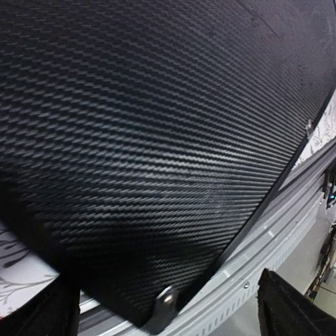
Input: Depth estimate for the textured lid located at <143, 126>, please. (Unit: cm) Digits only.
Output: 12.2
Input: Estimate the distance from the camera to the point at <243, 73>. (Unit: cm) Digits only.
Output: 15.8
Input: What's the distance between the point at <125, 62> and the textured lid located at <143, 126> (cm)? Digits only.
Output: 3.4
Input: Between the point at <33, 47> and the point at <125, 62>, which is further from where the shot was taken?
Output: point at <125, 62>
